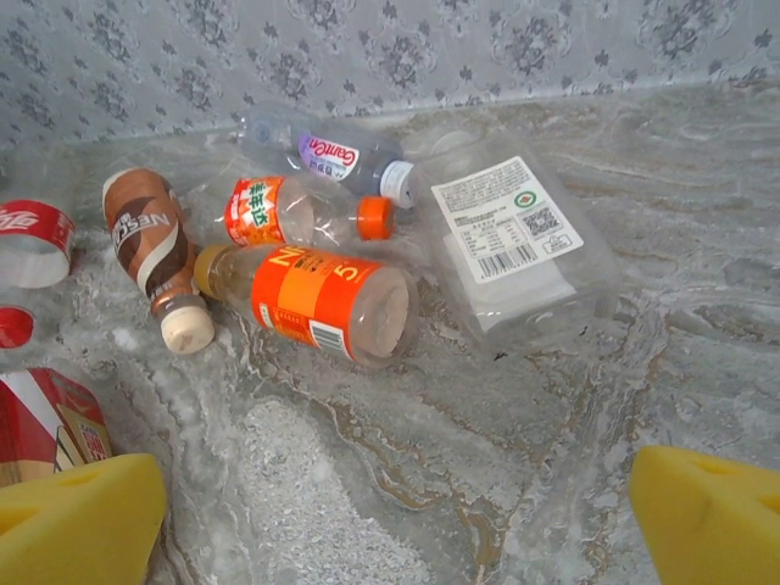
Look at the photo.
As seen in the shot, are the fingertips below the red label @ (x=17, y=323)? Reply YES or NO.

YES

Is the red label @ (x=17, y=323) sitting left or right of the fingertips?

left

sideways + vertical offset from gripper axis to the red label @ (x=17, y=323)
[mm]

left 277 millimetres; down 97 millimetres

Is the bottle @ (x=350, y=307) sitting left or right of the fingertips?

left

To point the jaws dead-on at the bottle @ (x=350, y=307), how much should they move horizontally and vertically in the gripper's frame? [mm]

left 22 millimetres; down 41 millimetres

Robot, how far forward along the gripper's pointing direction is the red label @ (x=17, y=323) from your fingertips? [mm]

around 238 millimetres

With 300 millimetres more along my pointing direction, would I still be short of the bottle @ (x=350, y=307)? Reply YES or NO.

NO

